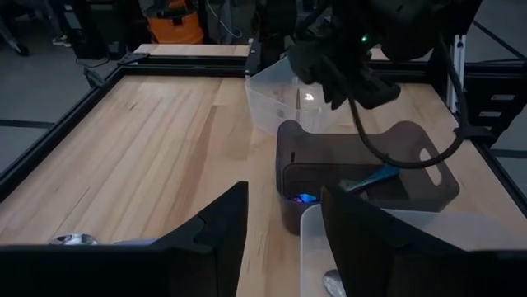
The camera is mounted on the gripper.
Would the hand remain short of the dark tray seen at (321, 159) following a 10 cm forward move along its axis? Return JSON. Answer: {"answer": true}
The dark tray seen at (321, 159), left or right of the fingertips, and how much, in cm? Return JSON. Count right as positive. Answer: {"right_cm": 7.7}
